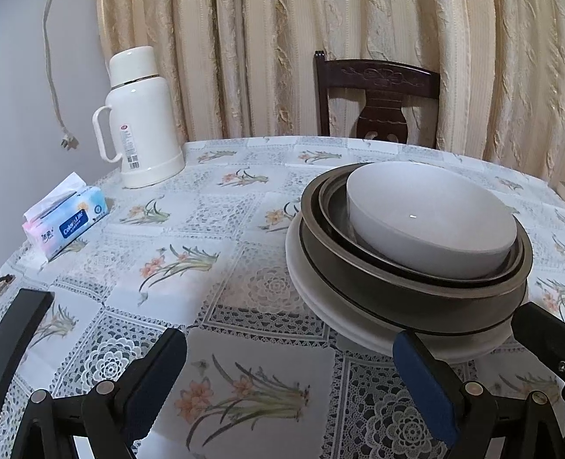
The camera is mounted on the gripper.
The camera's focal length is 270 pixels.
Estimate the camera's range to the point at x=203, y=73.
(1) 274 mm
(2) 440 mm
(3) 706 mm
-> 3
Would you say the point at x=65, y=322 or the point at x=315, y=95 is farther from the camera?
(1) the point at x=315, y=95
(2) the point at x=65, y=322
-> 1
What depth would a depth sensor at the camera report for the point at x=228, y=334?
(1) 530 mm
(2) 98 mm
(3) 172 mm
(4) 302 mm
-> 3
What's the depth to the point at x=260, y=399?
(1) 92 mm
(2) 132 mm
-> 2
